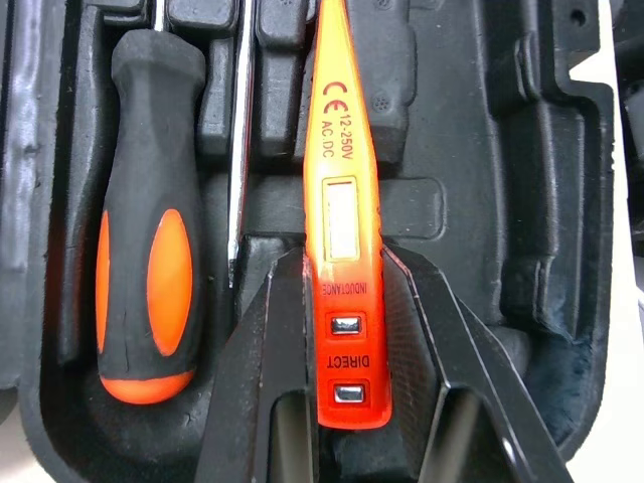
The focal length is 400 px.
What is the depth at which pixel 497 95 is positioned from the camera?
12.0 cm

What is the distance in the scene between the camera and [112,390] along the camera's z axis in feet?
0.294

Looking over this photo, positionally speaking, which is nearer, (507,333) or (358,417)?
(358,417)

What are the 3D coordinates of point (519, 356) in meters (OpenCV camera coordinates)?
(0.059, 0.034, 0.116)

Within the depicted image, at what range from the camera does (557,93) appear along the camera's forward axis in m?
0.103

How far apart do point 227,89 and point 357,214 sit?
1.88 inches

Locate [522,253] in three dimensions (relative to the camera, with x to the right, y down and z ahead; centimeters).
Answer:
(5.9, 0.3, 11.5)

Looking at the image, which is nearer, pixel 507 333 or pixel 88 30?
pixel 88 30

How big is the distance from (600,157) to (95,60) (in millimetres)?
130

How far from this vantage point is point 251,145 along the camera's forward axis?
10.4 cm

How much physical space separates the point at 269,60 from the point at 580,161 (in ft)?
0.288

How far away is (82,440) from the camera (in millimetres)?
90

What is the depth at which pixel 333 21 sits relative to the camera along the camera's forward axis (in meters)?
0.097

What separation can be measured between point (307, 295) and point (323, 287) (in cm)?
1.6

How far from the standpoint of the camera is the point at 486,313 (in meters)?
0.120

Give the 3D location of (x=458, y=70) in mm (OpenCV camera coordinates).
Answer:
(43, -54, 125)

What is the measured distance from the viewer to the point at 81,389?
9.5 cm

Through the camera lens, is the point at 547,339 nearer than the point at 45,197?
No

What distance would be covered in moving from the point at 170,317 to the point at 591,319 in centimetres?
10.4

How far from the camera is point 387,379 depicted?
0.091 metres

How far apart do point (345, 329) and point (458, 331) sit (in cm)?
3.1
